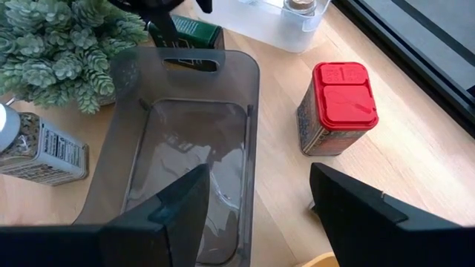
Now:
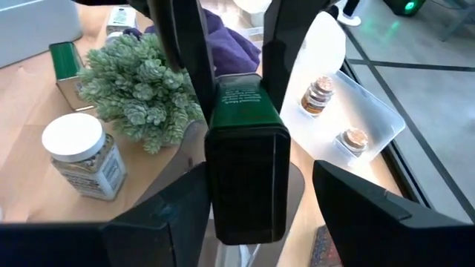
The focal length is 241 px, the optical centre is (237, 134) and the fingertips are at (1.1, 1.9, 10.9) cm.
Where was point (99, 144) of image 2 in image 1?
[14, 126]
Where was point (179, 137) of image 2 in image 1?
[107, 85]
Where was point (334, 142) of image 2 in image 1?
[282, 14]
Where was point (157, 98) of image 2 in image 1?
[60, 48]
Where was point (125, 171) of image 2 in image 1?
[82, 143]
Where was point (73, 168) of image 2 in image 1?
[8, 162]
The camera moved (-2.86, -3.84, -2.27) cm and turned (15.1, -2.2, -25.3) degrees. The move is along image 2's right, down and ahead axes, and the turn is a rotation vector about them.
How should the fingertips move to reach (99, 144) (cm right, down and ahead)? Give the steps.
Same point in image 1: (14, 126)
Lens distortion: small
Corrected for the turn = (14, 126) rotated by (-15.1, 2.2, 25.3) degrees = (45, 99)
Shift in x = 45 - 99 = -54 px
Pixels from centre = 45 - 237 = -192 px
Depth = (focal length * move right - pixels from centre * move ahead) / shift = (241 * (-2.86) - (-192) * (-2.27)) / (-54) = (-689.26 - 435.84) / (-54) = -1125.1 / (-54) = 20.8 cm
Right of the camera = (x - centre x) * depth / focal length = (99 - 237) * 20.8 / 241 = -11.9 cm
Down from the camera = (y - centre y) * depth / focal length = (144 - 134) * 20.8 / 241 = 0.9 cm
From the fingertips = (right, down, depth) - fingertips = (-11.9, 0.9, 20.8) - (1.1, 1.9, 10.9) = (-13.0, -1.0, 9.9) cm
Between the fingers? no
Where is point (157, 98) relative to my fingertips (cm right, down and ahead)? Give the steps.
Same point in image 1: (60, 48)
Lens distortion: small
Corrected for the turn = (60, 48) rotated by (-15.1, 2.2, 25.3) degrees = (123, 57)
Shift in y = 57 - 98 = -41 px
Pixels from centre = 57 - 134 = -77 px
Depth = (focal length * move down - pixels from centre * move ahead) / shift = (241 * (-3.84) - (-77) * (-2.27)) / (-41) = (-925.44 - 174.79) / (-41) = -1100.23 / (-41) = 26.8 cm
Right of the camera = (x - centre x) * depth / focal length = (157 - 237) * 26.8 / 241 = -8.9 cm
Down from the camera = (y - centre y) * depth / focal length = (98 - 134) * 26.8 / 241 = -4.0 cm
From the fingertips = (right, down, depth) - fingertips = (-8.9, -4.0, 26.8) - (1.1, 1.9, 10.9) = (-10.0, -5.9, 15.9) cm
Between the fingers? no
